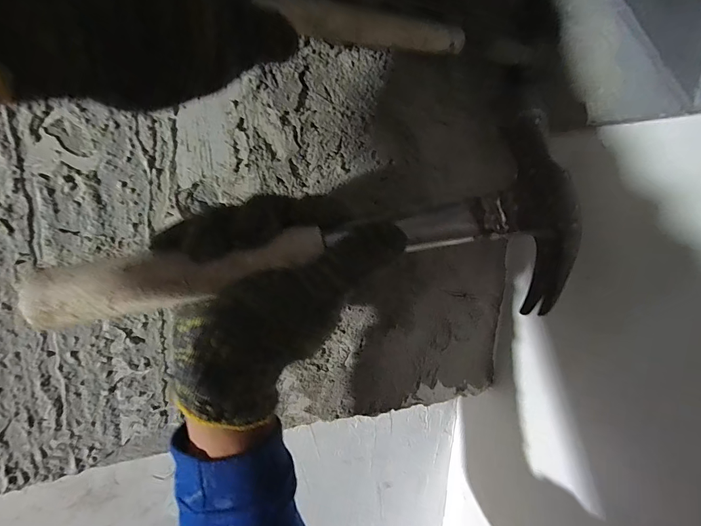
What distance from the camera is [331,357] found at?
0.339 metres

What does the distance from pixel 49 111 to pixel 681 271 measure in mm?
432

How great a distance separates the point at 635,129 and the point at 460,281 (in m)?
0.182

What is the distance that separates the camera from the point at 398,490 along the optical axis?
0.484m

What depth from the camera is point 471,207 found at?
0.759ft

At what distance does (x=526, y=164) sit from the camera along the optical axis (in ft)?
0.782

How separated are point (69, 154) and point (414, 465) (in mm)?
498

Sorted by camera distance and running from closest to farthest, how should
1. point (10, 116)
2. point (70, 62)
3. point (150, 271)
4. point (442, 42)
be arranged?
point (70, 62)
point (150, 271)
point (10, 116)
point (442, 42)

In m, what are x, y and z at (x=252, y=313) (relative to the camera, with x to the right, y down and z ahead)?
(-0.049, 0.025, 0.183)

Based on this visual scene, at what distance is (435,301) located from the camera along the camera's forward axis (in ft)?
1.187

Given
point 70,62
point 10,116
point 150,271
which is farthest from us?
point 10,116

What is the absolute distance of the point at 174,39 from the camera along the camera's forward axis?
0.489 feet

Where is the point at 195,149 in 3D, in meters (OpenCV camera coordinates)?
(-0.113, -0.082, 0.265)

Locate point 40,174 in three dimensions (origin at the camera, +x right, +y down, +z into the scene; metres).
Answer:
(-0.202, -0.057, 0.237)

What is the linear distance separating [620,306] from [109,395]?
40.5cm

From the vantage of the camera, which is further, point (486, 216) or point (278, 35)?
point (486, 216)

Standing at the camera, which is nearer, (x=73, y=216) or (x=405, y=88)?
(x=73, y=216)

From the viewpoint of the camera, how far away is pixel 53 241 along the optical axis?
0.811 ft

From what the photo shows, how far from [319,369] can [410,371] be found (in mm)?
96

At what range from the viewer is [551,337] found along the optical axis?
34.1 centimetres

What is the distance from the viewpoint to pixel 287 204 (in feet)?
0.685

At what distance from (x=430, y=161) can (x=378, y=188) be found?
2.09 inches
